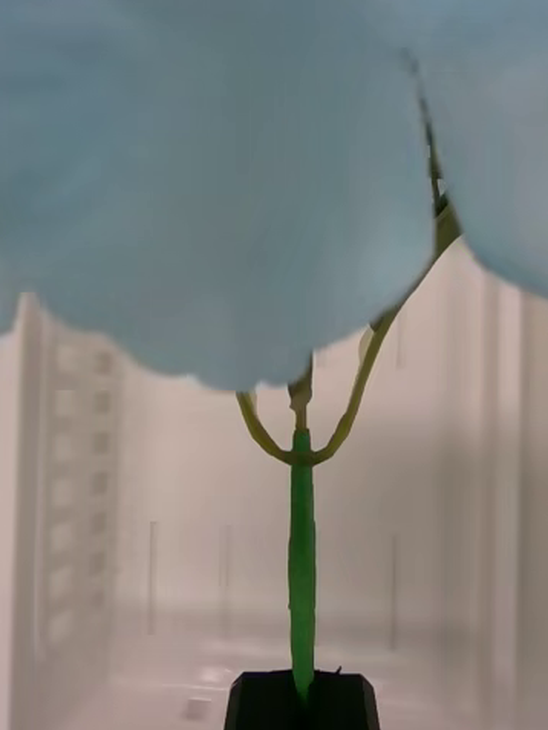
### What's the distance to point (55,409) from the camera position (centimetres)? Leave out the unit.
33.6

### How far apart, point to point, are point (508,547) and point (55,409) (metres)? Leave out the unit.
0.267

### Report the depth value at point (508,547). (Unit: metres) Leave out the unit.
0.334

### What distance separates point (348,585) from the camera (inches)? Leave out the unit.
14.7

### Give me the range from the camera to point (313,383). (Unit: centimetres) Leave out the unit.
38.7

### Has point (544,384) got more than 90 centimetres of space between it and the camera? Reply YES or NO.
NO.

